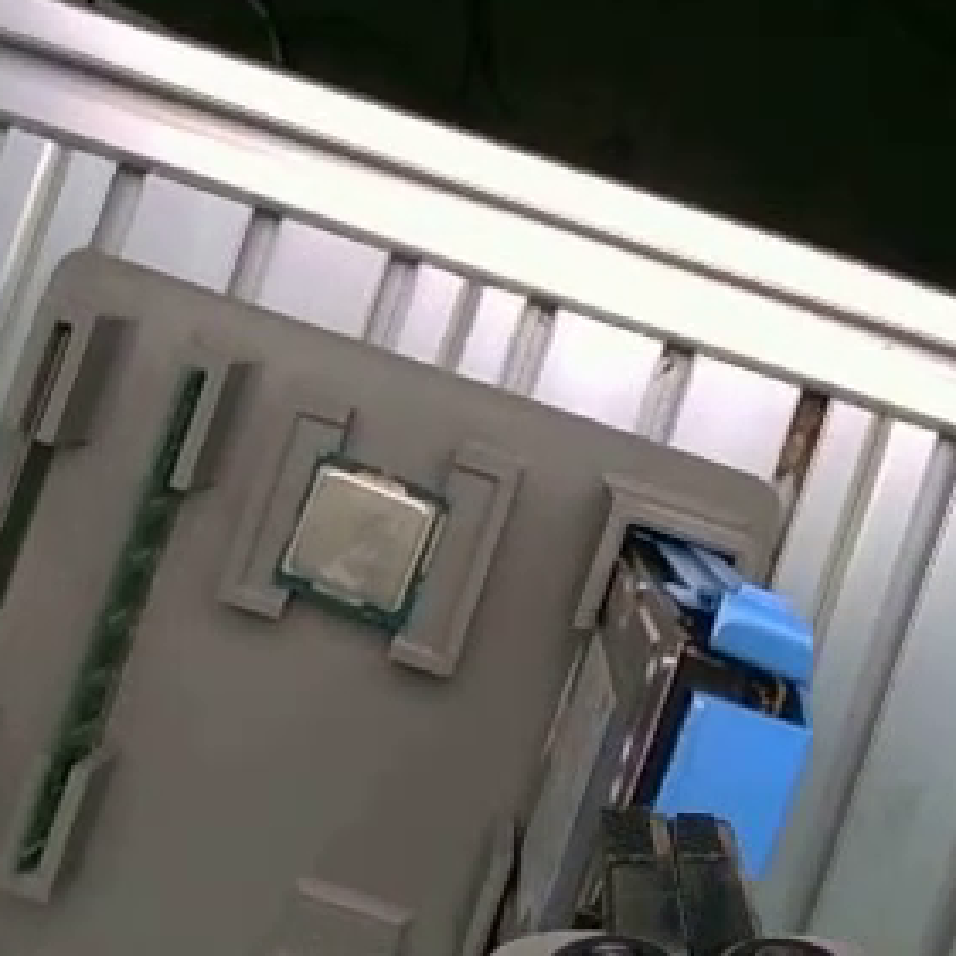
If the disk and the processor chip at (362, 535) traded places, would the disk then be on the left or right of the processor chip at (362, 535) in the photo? left
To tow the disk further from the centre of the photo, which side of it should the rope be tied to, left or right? right
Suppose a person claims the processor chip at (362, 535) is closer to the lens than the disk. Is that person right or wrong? wrong
